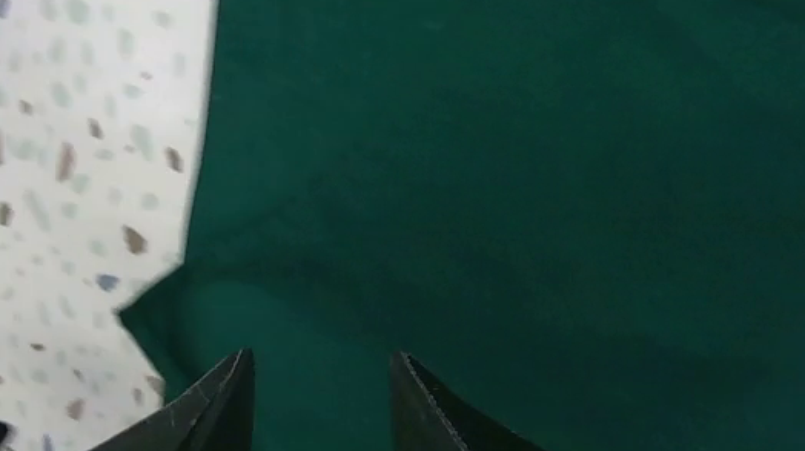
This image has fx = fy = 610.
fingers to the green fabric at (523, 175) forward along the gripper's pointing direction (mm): 103
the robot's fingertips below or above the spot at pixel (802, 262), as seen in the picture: below
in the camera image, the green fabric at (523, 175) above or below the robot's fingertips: above
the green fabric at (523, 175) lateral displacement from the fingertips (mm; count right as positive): +78
